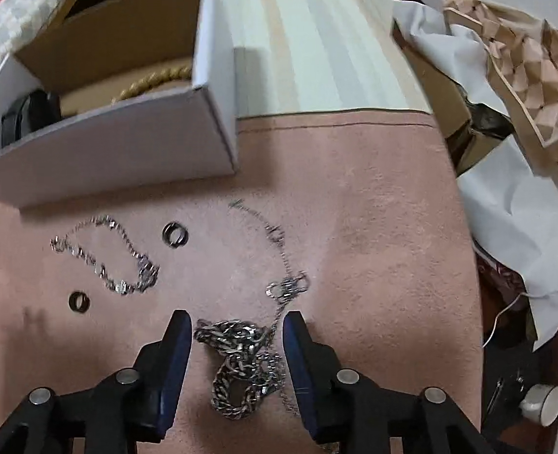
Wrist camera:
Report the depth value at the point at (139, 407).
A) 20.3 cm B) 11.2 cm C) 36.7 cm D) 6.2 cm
D

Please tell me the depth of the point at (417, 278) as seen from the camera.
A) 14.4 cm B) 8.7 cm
A

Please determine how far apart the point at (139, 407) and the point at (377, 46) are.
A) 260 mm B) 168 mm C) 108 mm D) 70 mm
A

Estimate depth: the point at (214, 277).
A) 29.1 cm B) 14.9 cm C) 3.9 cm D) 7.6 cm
B

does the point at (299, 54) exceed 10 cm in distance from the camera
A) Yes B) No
A

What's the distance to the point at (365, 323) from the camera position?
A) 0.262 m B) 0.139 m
B

